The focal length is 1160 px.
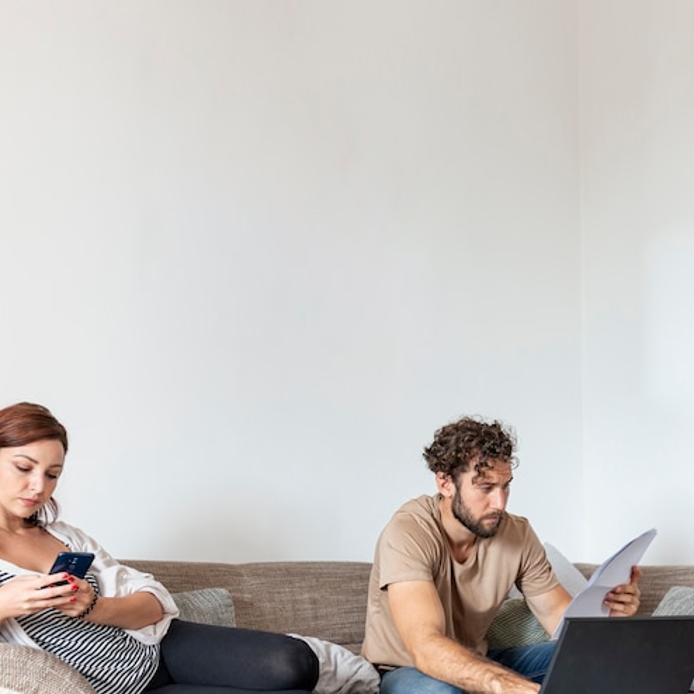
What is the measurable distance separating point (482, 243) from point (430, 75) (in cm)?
62

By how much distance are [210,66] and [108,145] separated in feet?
1.47

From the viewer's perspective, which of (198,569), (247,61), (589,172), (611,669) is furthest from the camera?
(589,172)

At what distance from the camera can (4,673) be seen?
2.12 m

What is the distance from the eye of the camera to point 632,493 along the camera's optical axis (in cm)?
410

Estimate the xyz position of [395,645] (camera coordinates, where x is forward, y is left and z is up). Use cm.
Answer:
(281, -12, -73)

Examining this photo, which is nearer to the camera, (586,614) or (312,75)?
(586,614)

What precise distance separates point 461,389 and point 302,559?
86 centimetres

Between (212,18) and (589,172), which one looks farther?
(589,172)

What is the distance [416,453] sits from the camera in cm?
389

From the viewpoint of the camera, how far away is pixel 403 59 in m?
4.06

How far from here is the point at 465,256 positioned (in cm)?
412

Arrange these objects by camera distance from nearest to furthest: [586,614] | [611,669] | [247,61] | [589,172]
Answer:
1. [611,669]
2. [586,614]
3. [247,61]
4. [589,172]

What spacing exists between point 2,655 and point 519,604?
166cm

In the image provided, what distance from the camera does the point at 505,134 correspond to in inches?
168

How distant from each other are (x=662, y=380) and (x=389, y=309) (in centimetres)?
98

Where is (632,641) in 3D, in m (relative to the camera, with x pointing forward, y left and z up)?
(1.91, -0.47, -0.49)

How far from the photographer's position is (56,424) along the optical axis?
2.58m

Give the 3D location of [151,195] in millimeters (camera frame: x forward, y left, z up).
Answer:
(3454, 585, 451)

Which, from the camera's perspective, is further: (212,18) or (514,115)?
(514,115)

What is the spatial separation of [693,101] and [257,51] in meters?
1.50

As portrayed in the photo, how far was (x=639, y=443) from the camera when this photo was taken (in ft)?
13.4

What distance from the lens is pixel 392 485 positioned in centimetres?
383
